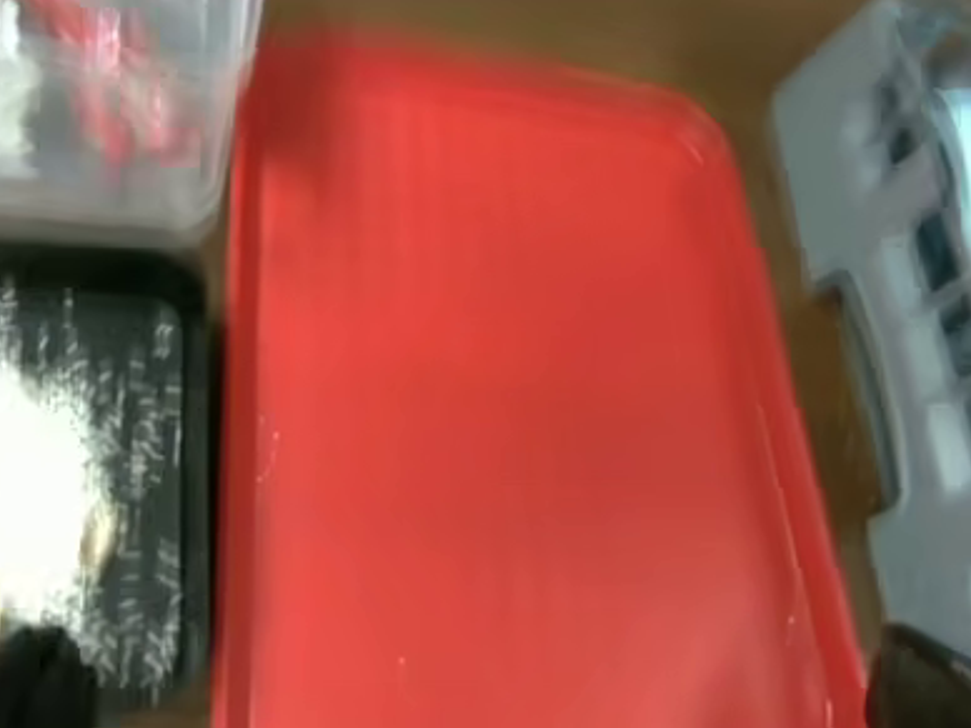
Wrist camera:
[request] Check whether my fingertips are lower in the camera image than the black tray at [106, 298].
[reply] yes
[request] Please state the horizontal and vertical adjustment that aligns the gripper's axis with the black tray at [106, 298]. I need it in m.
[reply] left: 0.164m, down: 0.051m
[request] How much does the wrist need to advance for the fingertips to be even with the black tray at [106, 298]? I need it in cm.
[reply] 26.3cm
